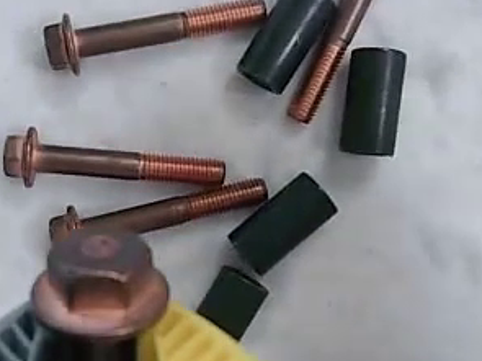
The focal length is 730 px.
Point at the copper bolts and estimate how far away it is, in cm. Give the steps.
Location: (116, 162)
Endpoints: (4, 156), (200, 156)
Apparent size = 200 - 4 = 196 px
Actual size ~ 6.9 cm
Depth = focal length * actual size / apparent size = 730 * 6.9 / 196 = 25.7 cm
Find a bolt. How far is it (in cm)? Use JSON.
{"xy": [95, 296], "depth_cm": 11.1}
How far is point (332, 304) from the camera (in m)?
0.252
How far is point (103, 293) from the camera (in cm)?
11.1
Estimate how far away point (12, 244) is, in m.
0.264
